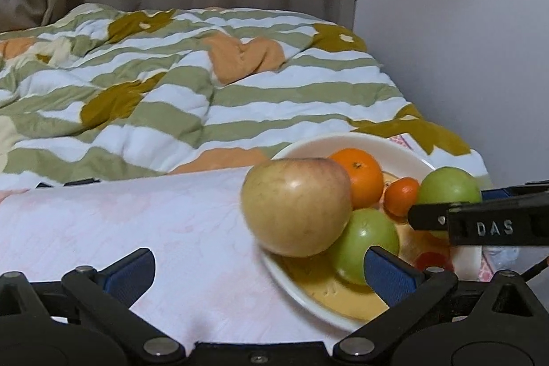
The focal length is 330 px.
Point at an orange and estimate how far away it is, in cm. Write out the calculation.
Location: (364, 171)
Edges: (347, 148), (374, 203)
Span in the image = sqrt((374 - 347)**2 + (203 - 148)**2) = 61 px
True span ~ 5.2 cm
Distance from the camera = focal length * true span / span in the image = 330 * 5.2 / 61 = 28.1 cm
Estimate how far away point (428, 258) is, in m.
0.236
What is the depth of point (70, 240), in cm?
24.9
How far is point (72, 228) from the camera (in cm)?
25.7
